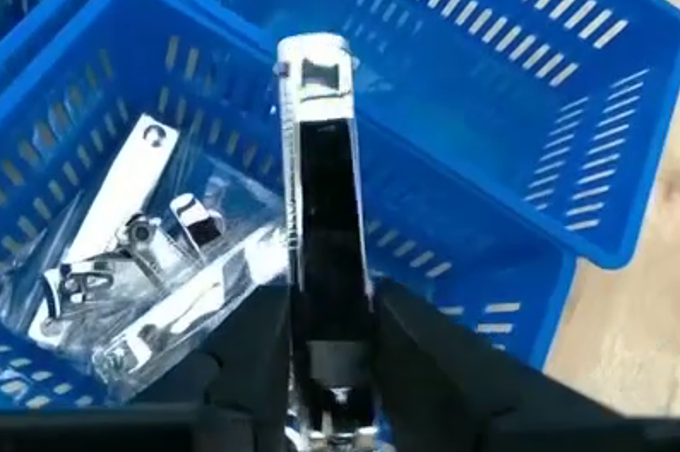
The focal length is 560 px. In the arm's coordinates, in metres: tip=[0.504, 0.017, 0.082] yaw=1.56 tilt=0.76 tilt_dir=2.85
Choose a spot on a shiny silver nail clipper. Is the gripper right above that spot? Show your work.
Shiny silver nail clipper: pixel (317, 178)
Where the gripper would land: (328, 295)
Gap right in the picture ≈ -0.007 m
Gap up in the picture ≈ 0.016 m
Picture right, in the arm's axes = (cos(yaw), sin(yaw)) = (cos(1.56), sin(1.56)) = (0.011, 1.000)
Picture up, in the arm's axes = (-sin(yaw), cos(yaw)) = (-1.000, 0.011)
Move = gap right × picture right + gap up × picture up = -0.007 × (0.011, 1.000) + 0.016 × (-1.000, 0.011) = (-0.016, -0.007) m
Target = tip + move = (0.504, 0.017) + (-0.016, -0.007) = (0.488, 0.010) m
Length of the move = √((-0.016)² + (-0.007)²) = 0.017 m
Lined up (within 0.02 m)? 0.017 < 0.02, so yes
